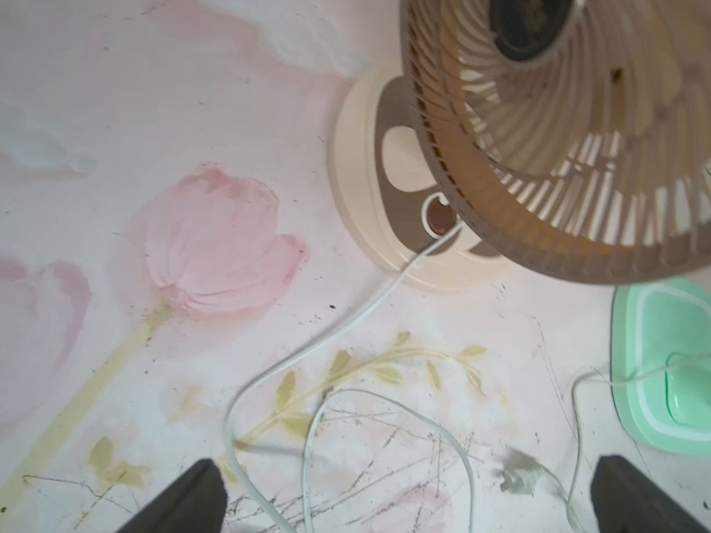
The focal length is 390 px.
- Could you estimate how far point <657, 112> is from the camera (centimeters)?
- ~12.3 centimeters
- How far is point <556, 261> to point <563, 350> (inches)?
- ~10.1 inches
